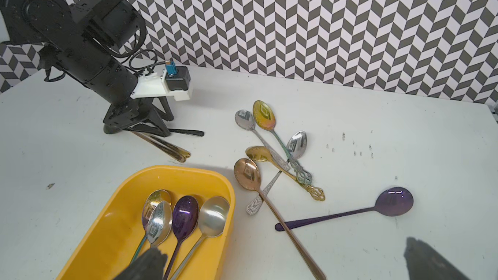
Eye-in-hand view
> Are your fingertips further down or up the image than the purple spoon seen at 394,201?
Down
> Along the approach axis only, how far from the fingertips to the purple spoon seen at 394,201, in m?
0.217 metres
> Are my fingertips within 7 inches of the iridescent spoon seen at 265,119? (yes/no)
No
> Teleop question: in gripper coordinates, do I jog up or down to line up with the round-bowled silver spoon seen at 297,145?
Down
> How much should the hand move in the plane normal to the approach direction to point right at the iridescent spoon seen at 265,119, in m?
0.008 metres to the left, 0.147 metres down
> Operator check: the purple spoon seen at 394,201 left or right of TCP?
Right
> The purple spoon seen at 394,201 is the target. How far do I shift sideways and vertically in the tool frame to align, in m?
0.189 metres to the right, 0.192 metres down
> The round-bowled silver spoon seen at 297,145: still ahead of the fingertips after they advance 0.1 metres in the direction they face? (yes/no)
Yes
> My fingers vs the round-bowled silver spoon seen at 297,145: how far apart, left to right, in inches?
2.0 inches to the right
